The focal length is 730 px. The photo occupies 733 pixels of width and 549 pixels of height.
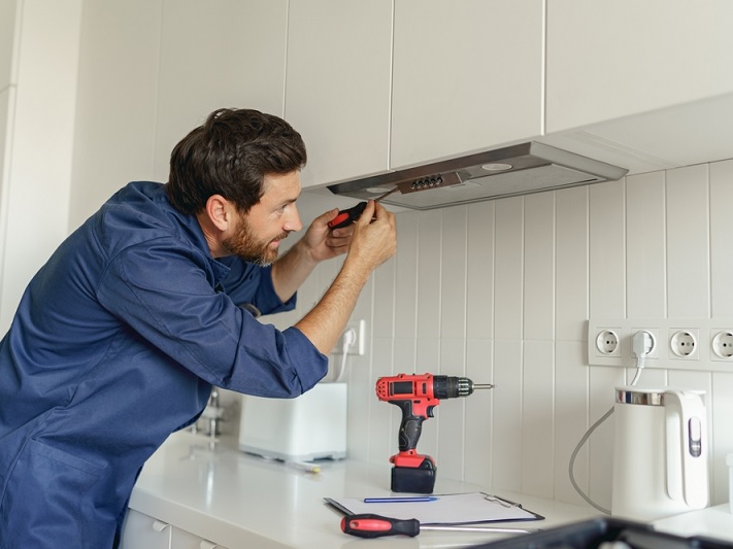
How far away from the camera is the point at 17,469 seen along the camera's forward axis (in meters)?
1.32

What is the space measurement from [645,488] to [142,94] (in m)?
1.75

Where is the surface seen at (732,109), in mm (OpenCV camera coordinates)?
(493, -222, 975)

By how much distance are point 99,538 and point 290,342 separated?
559 millimetres

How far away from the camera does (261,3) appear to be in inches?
67.8

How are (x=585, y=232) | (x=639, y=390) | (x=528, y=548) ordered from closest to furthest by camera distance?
(x=528, y=548) < (x=639, y=390) < (x=585, y=232)

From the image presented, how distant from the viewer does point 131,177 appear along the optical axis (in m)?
2.21

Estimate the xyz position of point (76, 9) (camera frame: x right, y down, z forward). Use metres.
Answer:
(-1.03, -0.94, 2.62)

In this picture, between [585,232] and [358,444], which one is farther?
[358,444]

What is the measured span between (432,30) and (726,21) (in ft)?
1.75

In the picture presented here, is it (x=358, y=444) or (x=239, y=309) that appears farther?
(x=358, y=444)

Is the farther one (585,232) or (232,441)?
(232,441)

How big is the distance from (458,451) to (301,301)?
73 cm

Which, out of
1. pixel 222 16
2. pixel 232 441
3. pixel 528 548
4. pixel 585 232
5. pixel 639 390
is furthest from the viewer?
pixel 232 441

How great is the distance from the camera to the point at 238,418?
2.28 metres

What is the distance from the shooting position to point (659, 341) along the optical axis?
132 centimetres

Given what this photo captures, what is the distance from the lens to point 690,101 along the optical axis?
927 mm

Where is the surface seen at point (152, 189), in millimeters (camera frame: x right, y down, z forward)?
(-439, -175, 1504)

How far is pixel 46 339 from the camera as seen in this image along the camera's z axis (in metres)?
1.40

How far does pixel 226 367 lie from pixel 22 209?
4.97ft

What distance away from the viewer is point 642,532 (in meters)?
0.57

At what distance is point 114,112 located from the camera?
2.34 meters

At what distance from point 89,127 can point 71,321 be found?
1320 millimetres
